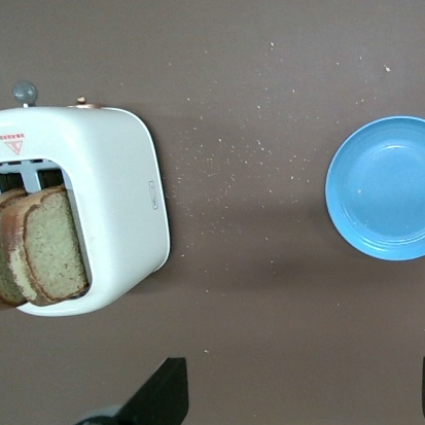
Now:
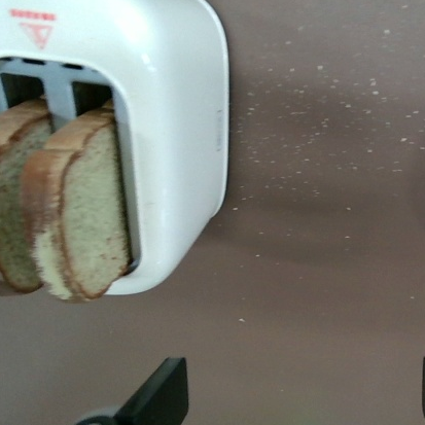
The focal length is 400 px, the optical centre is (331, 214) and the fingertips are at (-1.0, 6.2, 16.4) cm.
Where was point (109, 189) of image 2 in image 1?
[64, 232]
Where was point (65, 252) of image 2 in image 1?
[29, 263]
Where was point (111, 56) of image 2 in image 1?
[57, 149]
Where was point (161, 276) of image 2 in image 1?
[112, 294]
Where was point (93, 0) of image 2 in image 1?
[43, 121]
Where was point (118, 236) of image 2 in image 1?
[75, 264]
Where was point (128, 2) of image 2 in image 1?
[64, 118]
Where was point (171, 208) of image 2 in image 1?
[112, 242]
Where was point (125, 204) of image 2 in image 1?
[78, 243]
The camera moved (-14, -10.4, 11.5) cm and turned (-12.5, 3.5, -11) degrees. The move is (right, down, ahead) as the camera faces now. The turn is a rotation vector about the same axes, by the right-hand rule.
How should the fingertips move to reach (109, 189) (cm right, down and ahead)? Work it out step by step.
Match in image 1: (64, 232)
Lens distortion: small
Corrected for the turn = (64, 232) rotated by (12.5, -3.5, 11) degrees = (29, 85)
Disparity in y = 85 - 189 = -104 px
Pixels from centre = 85 - 214 = -129 px
Depth = (focal length * move down - pixels from centre * move ahead) / disparity = (400 * (-10.4) - (-129) * 11.5) / (-104) = (-4160 - (-1483.5)) / (-104) = -2676.5 / (-104) = 25.7 cm
Right of the camera ≈ -14.4 cm
Down from the camera ≈ -1.6 cm
From the fingertips = (right, down, depth) - fingertips = (-14.4, -1.6, 25.7) - (-1.0, 6.2, 16.4) = (-13.4, -7.8, 9.3) cm
Between the fingers? no
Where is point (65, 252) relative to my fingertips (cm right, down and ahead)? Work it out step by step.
Match in image 1: (29, 263)
Lens distortion: small
Corrected for the turn = (29, 263) rotated by (12.5, -3.5, 11) degrees = (-11, 111)
Disparity in y = 111 - 252 = -141 px
Pixels from centre = 111 - 214 = -103 px
Depth = (focal length * move down - pixels from centre * move ahead) / disparity = (400 * (-10.4) - (-103) * 11.5) / (-141) = (-4160 - (-1184.5)) / (-141) = -2975.5 / (-141) = 21.1 cm
Right of the camera ≈ -14.2 cm
Down from the camera ≈ 2.0 cm
From the fingertips = (right, down, depth) - fingertips = (-14.2, 2.0, 21.1) - (-1.0, 6.2, 16.4) = (-13.2, -4.2, 4.7) cm
Between the fingers? no
